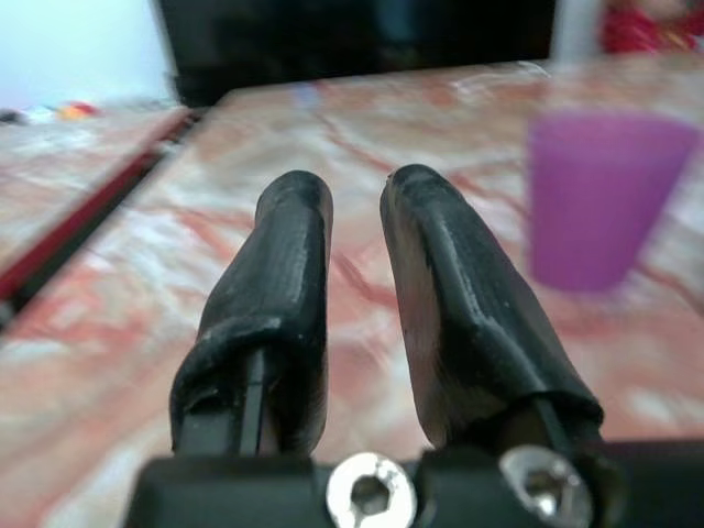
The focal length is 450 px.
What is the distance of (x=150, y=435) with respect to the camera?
20.9cm

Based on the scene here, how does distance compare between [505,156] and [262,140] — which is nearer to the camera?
[505,156]

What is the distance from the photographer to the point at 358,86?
0.816 meters

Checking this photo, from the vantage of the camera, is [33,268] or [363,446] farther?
[33,268]

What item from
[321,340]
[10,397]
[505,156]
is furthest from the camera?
[505,156]

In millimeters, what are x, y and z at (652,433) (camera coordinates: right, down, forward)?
(128, 74, 186)

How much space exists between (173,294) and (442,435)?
0.270 m

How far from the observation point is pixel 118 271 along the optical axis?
33.8cm

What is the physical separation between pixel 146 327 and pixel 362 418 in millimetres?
158

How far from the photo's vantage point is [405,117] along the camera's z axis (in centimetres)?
63.1

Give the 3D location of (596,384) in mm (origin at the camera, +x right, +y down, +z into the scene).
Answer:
(118, 60, 211)

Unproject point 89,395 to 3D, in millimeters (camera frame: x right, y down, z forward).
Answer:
(-139, 72, 233)

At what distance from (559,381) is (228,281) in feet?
0.186

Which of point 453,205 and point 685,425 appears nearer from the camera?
point 453,205

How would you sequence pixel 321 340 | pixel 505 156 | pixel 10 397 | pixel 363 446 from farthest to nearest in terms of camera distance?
pixel 505 156
pixel 10 397
pixel 363 446
pixel 321 340

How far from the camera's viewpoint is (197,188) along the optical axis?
464mm

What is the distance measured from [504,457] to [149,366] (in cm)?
23.2

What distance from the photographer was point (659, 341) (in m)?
0.228

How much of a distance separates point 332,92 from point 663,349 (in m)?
0.713

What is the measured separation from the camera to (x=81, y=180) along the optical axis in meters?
0.557

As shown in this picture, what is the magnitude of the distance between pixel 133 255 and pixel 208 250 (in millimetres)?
62

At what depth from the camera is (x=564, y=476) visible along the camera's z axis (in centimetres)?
6.1

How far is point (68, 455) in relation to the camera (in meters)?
0.200
